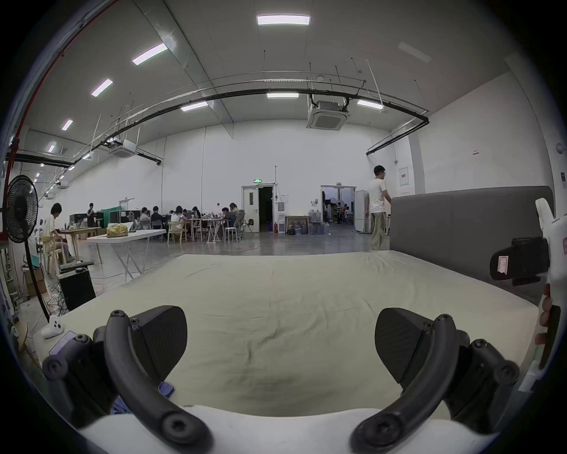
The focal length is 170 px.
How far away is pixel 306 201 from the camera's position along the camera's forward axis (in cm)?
736.4

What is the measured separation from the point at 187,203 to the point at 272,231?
432.7 centimetres

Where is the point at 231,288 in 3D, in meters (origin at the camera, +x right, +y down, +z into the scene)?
(-0.247, 0.291, 0.743)

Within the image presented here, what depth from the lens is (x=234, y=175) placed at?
716.7 centimetres

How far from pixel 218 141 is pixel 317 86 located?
5.068 metres

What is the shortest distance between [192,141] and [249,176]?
3.639m

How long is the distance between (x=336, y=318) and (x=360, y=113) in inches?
328.74

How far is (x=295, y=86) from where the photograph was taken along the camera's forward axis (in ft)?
14.251

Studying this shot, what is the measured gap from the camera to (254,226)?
7407mm

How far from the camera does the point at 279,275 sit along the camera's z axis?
93.5cm

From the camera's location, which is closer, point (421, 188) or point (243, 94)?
point (243, 94)

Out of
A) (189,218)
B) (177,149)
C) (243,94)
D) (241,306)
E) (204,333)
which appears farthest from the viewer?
(177,149)

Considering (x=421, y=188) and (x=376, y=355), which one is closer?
(x=376, y=355)

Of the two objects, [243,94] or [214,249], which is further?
[214,249]

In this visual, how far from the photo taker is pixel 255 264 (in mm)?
1135

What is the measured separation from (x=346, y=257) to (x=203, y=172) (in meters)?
7.754

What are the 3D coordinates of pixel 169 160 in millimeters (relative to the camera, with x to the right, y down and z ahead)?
(-5885, -3440, 6899)

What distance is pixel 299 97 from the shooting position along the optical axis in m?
5.270

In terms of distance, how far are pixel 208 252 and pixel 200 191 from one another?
15.167 ft

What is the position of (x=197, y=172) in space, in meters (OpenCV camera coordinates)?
(-4.082, -2.648, 7.051)

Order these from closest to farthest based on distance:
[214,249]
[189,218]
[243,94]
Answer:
[243,94] → [214,249] → [189,218]

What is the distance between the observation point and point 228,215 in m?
5.319

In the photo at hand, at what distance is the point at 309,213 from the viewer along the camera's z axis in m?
7.202
